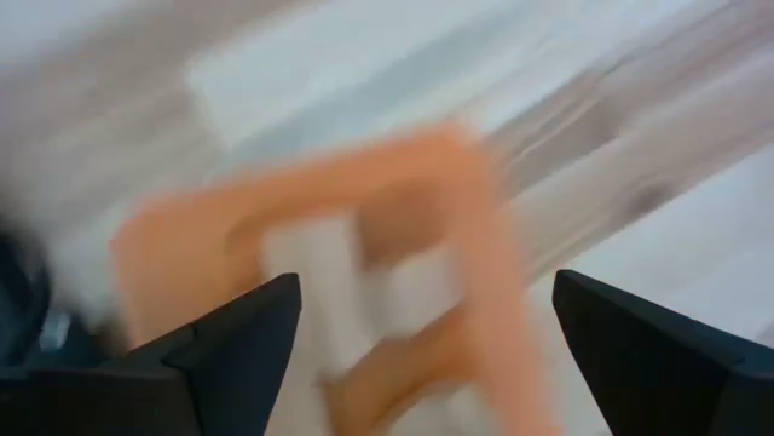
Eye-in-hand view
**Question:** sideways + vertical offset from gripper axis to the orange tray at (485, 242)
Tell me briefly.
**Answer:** Move 0.038 meters right and 0.024 meters down.

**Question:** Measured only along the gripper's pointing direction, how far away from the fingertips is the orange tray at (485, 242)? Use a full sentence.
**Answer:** The approach-axis offset between the TCP and the orange tray at (485, 242) is 0.090 meters.

